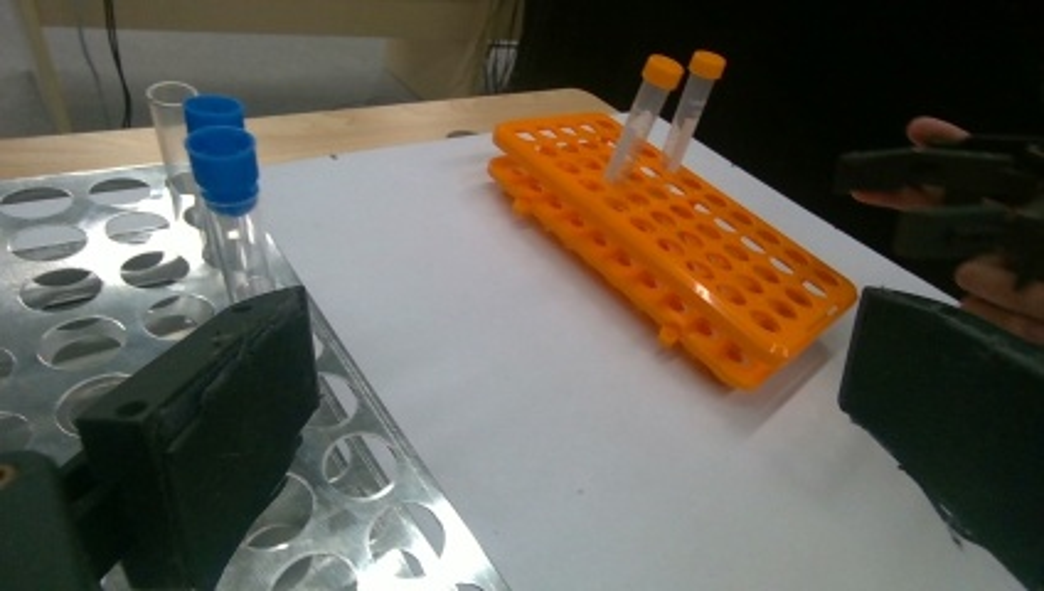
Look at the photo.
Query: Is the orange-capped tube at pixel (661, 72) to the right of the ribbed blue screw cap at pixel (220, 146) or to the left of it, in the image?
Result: Right
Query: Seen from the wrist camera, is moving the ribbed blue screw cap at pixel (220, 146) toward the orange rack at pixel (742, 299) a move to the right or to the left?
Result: Right
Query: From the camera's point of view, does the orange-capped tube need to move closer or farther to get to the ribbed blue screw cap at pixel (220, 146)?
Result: Closer
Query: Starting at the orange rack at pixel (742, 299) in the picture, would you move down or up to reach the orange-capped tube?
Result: Up
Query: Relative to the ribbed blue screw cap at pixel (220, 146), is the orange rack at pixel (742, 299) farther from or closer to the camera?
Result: Farther
